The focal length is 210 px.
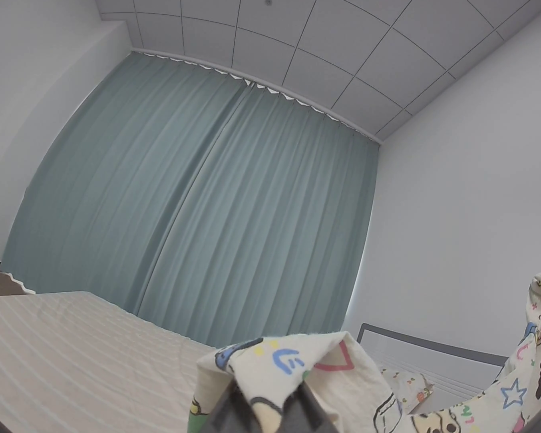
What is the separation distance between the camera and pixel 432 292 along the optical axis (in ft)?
3.198

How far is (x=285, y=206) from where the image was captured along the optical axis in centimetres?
182.2

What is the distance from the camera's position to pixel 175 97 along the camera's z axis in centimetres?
189.3

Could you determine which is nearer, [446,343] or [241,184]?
[446,343]

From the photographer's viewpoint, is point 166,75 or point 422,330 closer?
point 422,330

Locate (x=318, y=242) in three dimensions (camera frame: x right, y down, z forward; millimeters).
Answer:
(425, 229, 1806)

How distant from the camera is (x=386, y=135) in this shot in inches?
87.86

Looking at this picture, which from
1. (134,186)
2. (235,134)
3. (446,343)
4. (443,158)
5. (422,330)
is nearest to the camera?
(446,343)

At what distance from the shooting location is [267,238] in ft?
5.573

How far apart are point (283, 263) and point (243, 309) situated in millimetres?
489

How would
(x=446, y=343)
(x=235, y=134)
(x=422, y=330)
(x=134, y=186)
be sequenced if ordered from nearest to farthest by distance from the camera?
1. (x=446, y=343)
2. (x=422, y=330)
3. (x=134, y=186)
4. (x=235, y=134)

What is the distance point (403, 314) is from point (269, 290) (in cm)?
99.5

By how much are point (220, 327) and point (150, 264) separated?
0.730 m

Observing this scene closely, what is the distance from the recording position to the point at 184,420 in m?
0.395

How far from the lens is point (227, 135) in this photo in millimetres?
1889

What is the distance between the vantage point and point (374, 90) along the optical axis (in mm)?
1800

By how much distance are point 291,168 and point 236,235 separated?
818 millimetres

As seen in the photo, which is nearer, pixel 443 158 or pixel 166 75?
pixel 443 158

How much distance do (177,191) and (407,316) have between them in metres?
1.917

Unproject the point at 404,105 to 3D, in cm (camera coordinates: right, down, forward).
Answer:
(135.4, -116.3, 179.1)

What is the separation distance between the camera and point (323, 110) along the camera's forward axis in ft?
7.392

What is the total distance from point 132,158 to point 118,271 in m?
0.981

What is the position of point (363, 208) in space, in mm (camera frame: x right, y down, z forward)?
(949, -96, 2030)
